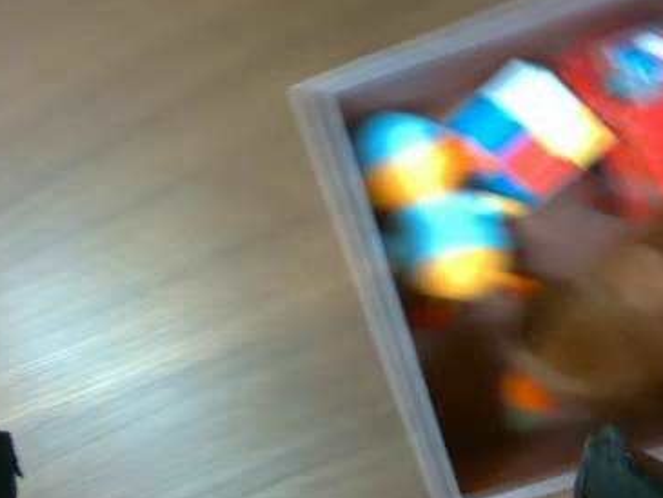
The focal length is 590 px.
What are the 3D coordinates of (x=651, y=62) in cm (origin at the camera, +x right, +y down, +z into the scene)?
(14.9, -8.7, 28.2)

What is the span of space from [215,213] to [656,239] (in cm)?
23.6

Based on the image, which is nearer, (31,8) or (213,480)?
(213,480)

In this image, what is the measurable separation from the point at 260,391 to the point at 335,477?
0.064 metres

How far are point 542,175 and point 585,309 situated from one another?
0.237ft

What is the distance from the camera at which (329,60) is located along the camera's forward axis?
36.2 cm

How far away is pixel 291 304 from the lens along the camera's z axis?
34.7 cm

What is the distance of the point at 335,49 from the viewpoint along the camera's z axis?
36.3 cm

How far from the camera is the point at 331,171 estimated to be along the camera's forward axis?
35.4 cm

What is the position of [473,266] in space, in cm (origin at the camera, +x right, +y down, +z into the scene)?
(7.0, 0.9, 29.9)

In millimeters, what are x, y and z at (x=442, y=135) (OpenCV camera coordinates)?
(56, -58, 304)

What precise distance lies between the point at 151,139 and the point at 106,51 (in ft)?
0.227

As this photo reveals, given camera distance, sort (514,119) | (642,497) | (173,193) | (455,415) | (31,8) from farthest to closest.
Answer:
(31,8)
(173,193)
(455,415)
(514,119)
(642,497)

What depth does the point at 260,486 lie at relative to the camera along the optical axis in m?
0.337

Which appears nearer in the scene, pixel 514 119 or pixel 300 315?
pixel 514 119

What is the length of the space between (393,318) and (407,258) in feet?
0.161

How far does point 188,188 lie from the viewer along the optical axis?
1.186 ft

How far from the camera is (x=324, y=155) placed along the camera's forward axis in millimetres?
355

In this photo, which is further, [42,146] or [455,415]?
[42,146]

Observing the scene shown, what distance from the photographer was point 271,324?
0.347m

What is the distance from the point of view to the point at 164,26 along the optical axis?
0.376m

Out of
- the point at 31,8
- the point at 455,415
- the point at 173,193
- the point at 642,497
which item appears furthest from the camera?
the point at 31,8

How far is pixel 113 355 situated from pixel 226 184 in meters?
0.125
